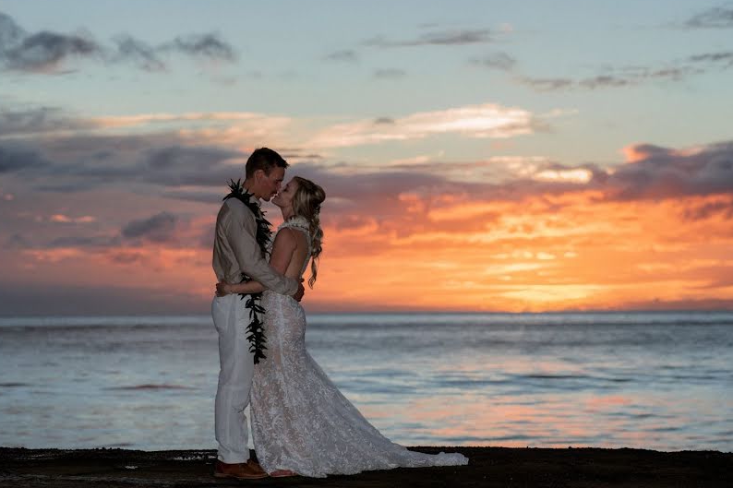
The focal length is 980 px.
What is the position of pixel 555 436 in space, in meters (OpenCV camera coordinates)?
(3.03, 3.09, 15.71)

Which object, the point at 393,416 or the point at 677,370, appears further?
the point at 677,370

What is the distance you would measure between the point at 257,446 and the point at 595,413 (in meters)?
12.6

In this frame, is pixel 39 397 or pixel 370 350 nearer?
pixel 39 397

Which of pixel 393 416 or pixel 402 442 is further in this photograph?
pixel 393 416

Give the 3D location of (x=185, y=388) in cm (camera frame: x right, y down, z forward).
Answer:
(-461, 368, 2477)

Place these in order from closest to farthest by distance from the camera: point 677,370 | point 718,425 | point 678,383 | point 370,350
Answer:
1. point 718,425
2. point 678,383
3. point 677,370
4. point 370,350

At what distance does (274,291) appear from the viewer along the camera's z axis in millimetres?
7761

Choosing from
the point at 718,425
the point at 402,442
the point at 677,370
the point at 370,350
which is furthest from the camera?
the point at 370,350

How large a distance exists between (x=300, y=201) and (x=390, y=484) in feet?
7.51

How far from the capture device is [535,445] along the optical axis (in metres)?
14.7

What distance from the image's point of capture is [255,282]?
7493 mm

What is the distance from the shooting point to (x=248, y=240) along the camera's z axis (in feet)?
24.3

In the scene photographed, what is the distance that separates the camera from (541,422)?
1758 cm

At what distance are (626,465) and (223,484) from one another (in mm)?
3700

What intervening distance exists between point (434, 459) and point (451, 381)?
19.5 metres

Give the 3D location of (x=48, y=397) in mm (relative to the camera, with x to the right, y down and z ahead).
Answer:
(-7274, 3505, 22297)

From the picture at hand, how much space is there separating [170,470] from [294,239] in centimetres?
230

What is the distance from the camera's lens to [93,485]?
684 centimetres

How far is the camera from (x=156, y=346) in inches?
2243

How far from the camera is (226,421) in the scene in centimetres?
746

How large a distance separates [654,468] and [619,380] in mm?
20667

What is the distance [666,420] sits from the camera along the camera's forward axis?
59.1ft
